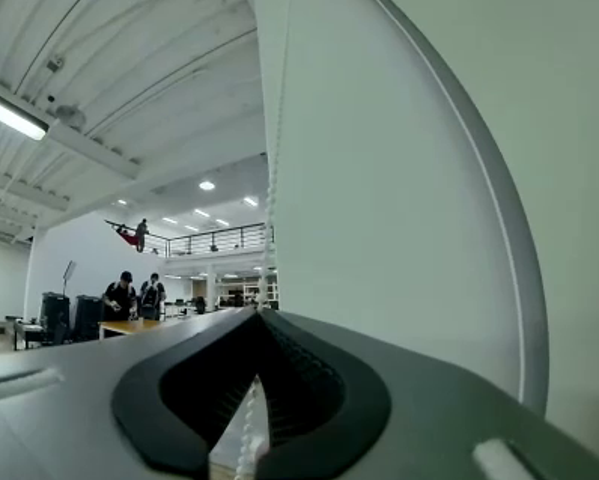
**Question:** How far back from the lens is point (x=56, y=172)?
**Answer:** Approximately 63.2 in

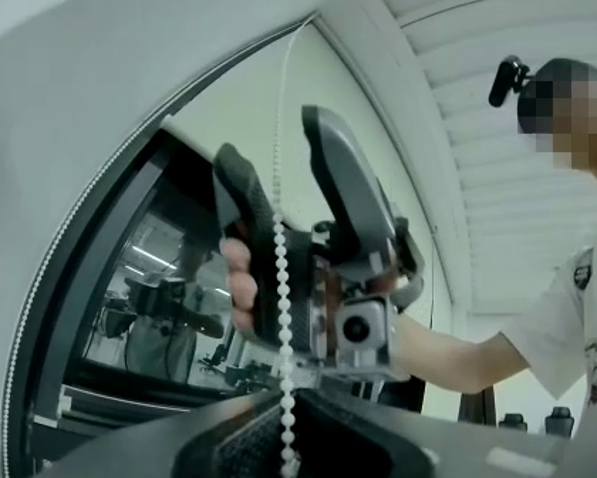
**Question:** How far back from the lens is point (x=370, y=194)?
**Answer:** Approximately 4.6 in

